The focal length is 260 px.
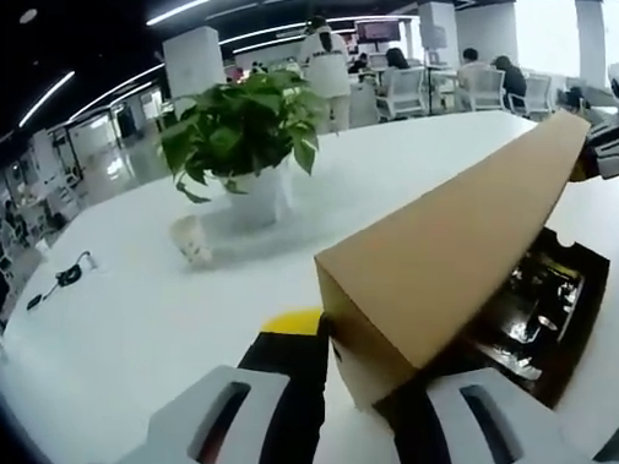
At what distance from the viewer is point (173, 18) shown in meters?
3.024

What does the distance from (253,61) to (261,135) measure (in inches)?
242.53

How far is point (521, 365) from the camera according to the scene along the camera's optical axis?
0.148m

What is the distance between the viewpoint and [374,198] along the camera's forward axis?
0.544 metres

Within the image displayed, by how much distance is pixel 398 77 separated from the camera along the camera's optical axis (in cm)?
249.9

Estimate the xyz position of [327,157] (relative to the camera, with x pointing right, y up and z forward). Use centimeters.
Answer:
(5.6, 23.6, 80.1)

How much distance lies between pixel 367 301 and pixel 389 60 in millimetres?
3546

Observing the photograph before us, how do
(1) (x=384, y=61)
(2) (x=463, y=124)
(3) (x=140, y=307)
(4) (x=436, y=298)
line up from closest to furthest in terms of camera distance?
(4) (x=436, y=298), (3) (x=140, y=307), (2) (x=463, y=124), (1) (x=384, y=61)

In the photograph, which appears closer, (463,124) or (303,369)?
(303,369)

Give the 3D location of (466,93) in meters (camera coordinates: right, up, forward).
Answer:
(1.973, 1.757, 2.542)

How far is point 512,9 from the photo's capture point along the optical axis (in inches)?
104.97

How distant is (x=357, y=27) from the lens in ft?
8.478

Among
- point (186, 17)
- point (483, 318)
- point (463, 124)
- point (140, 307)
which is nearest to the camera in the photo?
point (483, 318)

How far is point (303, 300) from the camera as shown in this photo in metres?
0.366

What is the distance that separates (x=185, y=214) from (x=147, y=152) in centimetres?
486.5

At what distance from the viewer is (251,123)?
406 millimetres

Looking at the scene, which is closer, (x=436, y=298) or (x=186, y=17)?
(x=436, y=298)

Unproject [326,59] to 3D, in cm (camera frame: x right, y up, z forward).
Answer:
(11.7, 173.5, 221.8)

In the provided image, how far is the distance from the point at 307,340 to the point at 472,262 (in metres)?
0.065

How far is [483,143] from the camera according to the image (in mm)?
674

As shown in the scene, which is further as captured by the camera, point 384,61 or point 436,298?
point 384,61

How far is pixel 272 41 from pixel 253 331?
6469 mm

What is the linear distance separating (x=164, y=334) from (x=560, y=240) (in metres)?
0.684
